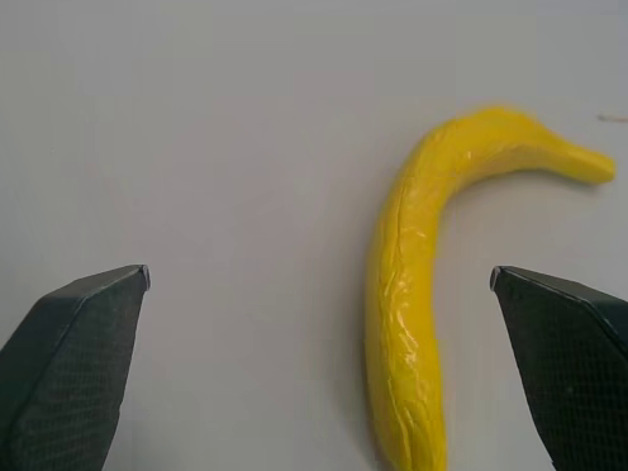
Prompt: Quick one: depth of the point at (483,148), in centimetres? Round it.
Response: Around 20 centimetres.

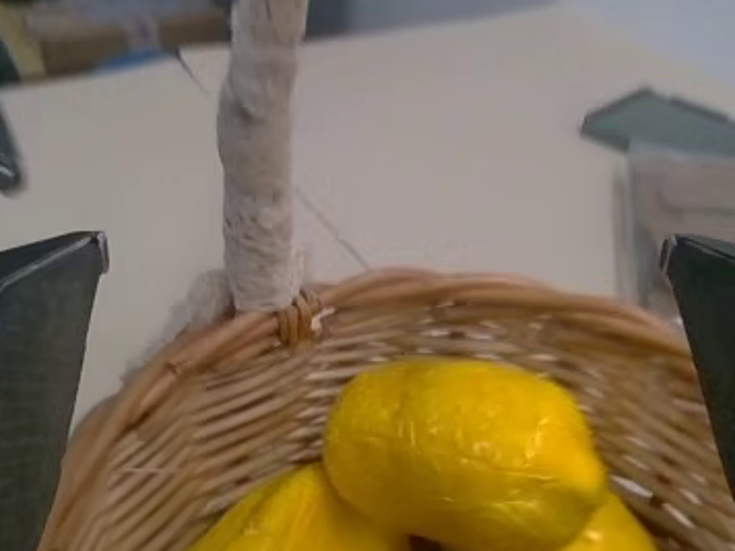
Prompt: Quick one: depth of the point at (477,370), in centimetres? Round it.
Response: Around 23 centimetres.

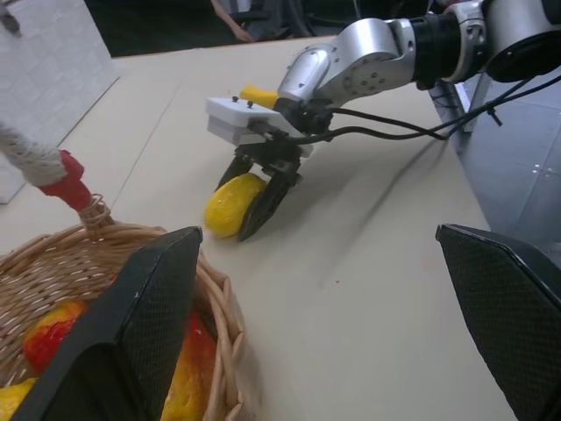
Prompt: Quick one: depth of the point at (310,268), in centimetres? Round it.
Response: Around 31 centimetres.

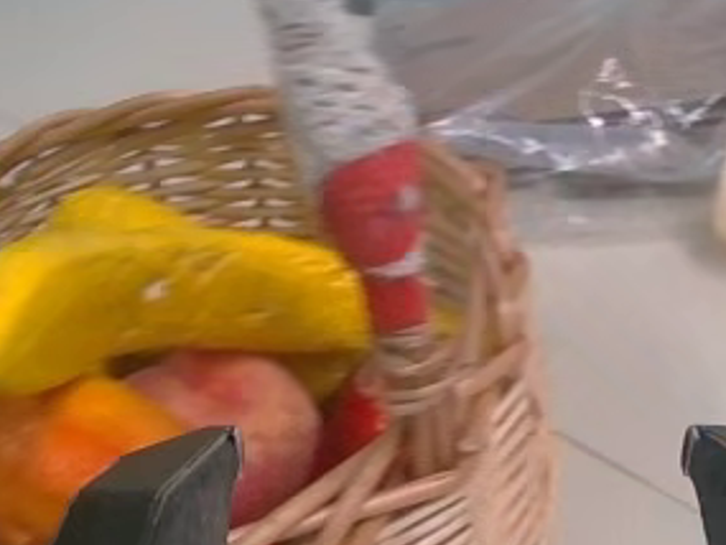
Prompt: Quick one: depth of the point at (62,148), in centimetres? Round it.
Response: Around 33 centimetres.

